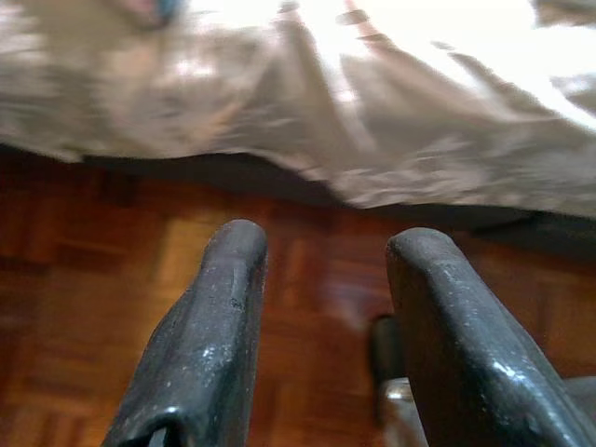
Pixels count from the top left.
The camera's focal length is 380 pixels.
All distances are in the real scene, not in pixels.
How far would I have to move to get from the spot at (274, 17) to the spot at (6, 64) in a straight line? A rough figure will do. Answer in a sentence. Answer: The spot at (6, 64) lies at a distance from the spot at (274, 17) of about 20 centimeters.
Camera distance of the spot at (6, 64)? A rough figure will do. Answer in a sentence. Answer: The camera sees the spot at (6, 64) at a depth of 27 centimeters.
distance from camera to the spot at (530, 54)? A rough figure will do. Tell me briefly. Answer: The spot at (530, 54) sits 26 centimeters from the camera.
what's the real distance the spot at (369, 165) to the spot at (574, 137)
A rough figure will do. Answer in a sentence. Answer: distance from the spot at (369, 165) to the spot at (574, 137) is roughly 16 centimeters
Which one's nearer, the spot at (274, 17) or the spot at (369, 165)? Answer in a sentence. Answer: Checking the spot at (274, 17) against the spot at (369, 165), the one with less depth is the spot at (274, 17).
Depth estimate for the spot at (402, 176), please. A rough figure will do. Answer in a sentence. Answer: The picture puts the spot at (402, 176) at a depth of 35 centimeters.
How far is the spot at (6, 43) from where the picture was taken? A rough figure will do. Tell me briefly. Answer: The spot at (6, 43) sits 26 centimeters from the camera.
